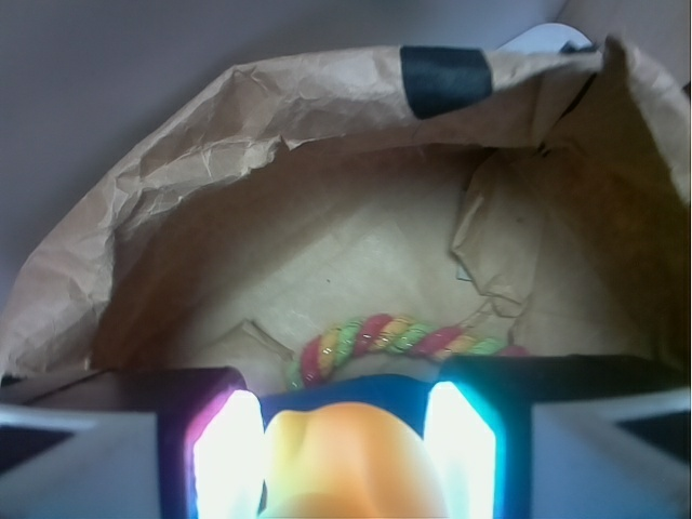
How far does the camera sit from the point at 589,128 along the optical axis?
0.385 feet

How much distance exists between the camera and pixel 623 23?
0.168 meters

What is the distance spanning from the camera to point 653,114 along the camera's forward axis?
8.7 cm

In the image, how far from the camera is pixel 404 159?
18.3 cm

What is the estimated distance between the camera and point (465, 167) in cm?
18.1

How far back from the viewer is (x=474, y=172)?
0.593 ft

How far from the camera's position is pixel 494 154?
0.180m
